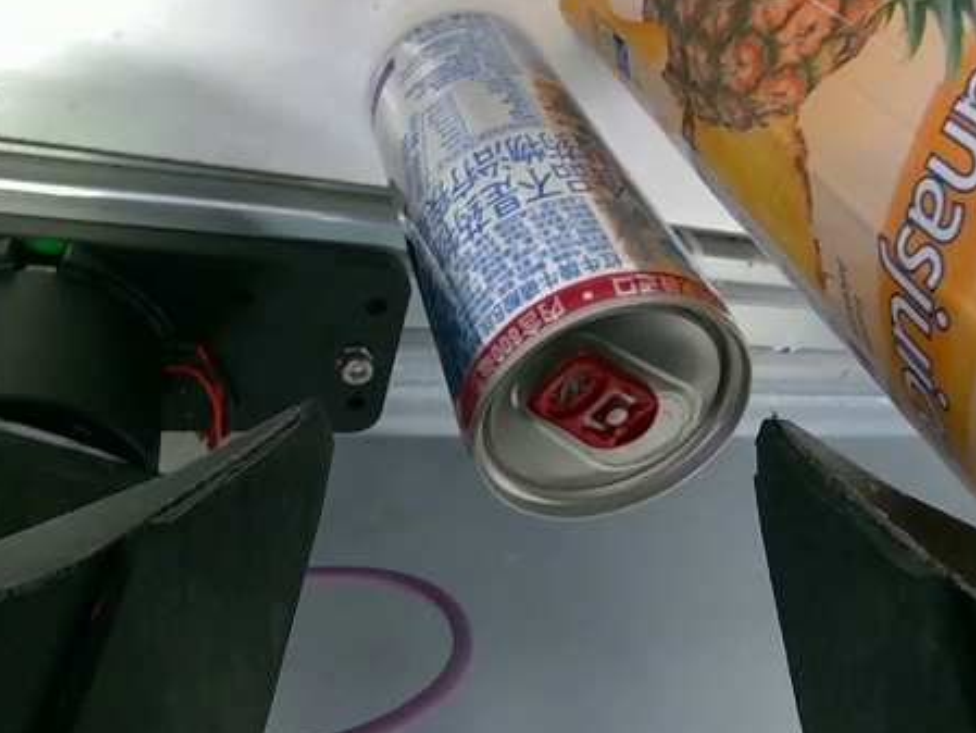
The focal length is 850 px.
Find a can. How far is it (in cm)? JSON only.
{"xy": [594, 357], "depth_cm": 14.5}
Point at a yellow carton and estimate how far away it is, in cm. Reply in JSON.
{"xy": [972, 90], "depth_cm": 10.9}
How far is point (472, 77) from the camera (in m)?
0.193
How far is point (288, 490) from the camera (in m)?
0.128
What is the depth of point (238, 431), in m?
0.277
